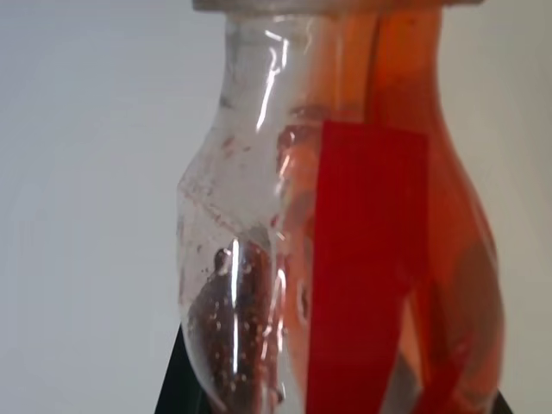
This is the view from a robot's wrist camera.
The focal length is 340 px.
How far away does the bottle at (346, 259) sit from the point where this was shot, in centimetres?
17.6 cm

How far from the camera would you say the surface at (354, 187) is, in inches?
7.5 in

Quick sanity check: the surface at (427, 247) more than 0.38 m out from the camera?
no

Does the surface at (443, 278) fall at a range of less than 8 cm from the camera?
no

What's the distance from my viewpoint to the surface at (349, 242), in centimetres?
18.0 cm

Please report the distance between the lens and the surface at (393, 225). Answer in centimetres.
18.6 cm

